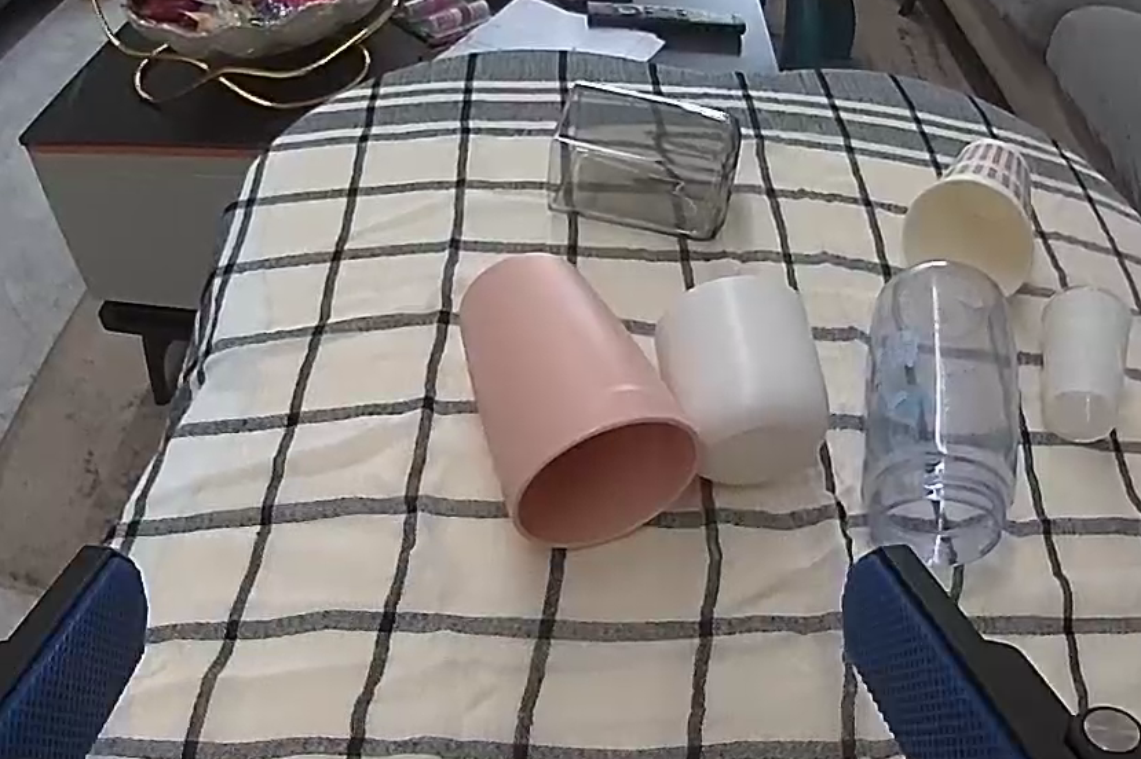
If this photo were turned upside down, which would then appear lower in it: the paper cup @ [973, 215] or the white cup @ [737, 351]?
the paper cup
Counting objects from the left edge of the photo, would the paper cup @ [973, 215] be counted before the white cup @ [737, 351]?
no
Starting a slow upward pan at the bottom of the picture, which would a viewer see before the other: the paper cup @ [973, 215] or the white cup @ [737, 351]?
the white cup
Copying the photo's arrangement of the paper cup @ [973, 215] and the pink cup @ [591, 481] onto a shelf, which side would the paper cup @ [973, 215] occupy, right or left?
right
